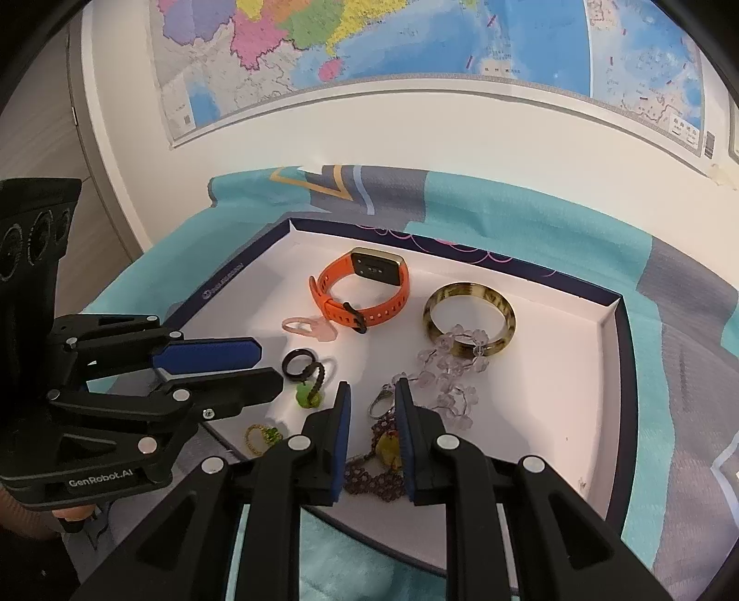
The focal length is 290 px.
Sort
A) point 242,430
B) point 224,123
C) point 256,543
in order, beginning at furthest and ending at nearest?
point 224,123 → point 242,430 → point 256,543

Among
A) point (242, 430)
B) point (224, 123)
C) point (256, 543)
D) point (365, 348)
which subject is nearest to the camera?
point (256, 543)

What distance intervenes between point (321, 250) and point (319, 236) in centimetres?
1.3

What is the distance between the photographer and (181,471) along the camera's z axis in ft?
0.417

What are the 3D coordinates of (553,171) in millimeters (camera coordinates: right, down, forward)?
(176, -144, 205)

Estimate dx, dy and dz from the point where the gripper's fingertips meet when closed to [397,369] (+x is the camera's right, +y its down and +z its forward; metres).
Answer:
(0.014, -0.008, 0.034)

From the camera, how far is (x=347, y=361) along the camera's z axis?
171mm

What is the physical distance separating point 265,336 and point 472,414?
0.145 m

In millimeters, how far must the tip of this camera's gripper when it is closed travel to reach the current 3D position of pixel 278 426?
60

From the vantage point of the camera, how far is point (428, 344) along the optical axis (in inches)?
6.78

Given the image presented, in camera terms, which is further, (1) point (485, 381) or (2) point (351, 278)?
(2) point (351, 278)

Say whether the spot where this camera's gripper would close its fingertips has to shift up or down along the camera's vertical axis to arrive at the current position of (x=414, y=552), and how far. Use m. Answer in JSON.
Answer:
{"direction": "down", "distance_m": 0.067}

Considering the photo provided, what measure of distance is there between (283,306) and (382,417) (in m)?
0.120

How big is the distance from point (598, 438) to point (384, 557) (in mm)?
130

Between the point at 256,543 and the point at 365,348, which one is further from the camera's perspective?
the point at 365,348

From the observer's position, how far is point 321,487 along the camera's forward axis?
66mm

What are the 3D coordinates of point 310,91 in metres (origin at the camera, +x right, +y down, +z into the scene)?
(-0.076, -0.285, 0.263)

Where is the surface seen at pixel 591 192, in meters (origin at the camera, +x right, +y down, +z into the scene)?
(0.215, -0.125, 0.193)

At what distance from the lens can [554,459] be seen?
111mm

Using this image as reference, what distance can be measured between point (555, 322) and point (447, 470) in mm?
151

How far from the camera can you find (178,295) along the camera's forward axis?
0.251m

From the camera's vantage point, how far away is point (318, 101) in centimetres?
27.0

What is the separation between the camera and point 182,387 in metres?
0.092

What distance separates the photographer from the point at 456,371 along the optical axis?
150mm

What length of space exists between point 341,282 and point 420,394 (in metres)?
0.114

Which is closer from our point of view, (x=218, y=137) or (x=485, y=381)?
(x=485, y=381)

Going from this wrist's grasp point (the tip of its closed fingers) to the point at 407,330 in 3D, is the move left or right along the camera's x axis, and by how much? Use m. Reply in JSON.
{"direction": "right", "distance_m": 0.022}
